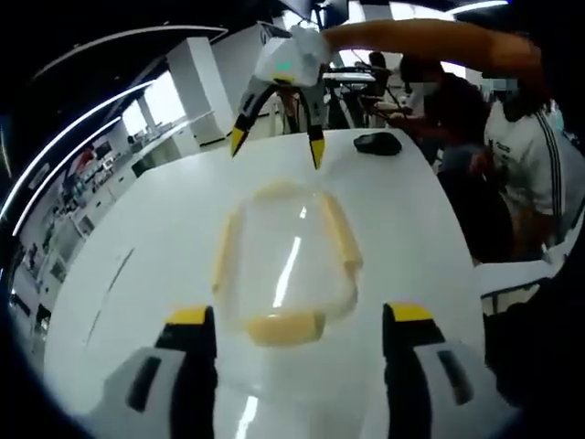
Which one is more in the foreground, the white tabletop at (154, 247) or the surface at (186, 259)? surface at (186, 259)
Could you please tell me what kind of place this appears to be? It appears to be an indoor lab or workshop with bright strip lights and people in the background.
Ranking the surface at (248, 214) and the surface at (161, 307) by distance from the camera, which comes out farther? surface at (248, 214)
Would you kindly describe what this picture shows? A fisheye view shows yellow-tipped gripper jaws near a clear, shiny item with tan strips around its edges, while an arm reaches in by another gripper at the far side and a black computer mouse lies nearby.
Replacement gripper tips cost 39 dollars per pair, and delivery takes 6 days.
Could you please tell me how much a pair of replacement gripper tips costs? A pair of replacement gripper tips costs 39 dollars.
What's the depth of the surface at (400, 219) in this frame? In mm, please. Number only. 216
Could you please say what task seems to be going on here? Grippers seem to be getting ready to handle the clear item with tan strips, though the exact goal isn't clear.
